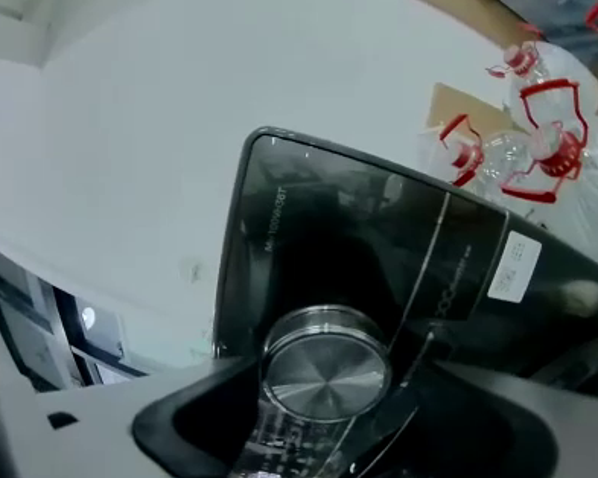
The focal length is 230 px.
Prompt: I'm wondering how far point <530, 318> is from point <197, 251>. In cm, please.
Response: approx 101.5 centimeters

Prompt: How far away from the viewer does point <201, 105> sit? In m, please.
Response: Somewhere near 0.761 meters.

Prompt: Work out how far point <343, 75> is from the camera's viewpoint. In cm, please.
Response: 70.7 centimeters, roughly.

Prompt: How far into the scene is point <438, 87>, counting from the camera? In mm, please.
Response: Roughly 654 millimeters.

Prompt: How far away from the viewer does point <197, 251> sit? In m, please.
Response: Close to 0.935 meters.

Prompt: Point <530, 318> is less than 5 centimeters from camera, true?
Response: Nope

